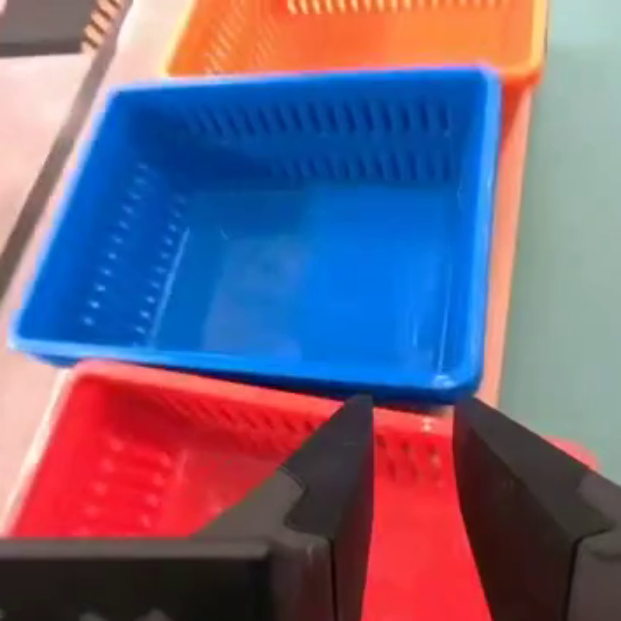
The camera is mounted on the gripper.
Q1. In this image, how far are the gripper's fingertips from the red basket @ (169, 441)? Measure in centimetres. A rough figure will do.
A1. approx 16 cm

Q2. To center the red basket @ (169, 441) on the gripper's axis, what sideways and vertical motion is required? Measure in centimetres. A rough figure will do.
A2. The gripper should go 9 cm left and 7 cm down.

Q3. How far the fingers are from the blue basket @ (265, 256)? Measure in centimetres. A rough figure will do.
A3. It's 19 cm.

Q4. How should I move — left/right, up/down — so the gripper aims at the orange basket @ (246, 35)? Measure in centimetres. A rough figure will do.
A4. Just 8 cm left and 10 cm up.

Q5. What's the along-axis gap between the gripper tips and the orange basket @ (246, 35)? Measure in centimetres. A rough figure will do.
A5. 29 cm or so.

